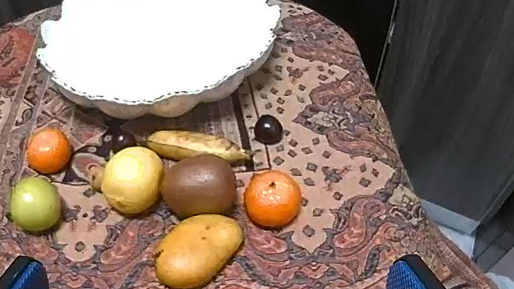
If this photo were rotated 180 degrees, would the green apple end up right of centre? yes
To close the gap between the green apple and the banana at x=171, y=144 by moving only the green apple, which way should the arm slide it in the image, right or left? right
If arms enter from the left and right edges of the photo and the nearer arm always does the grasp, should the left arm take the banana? yes
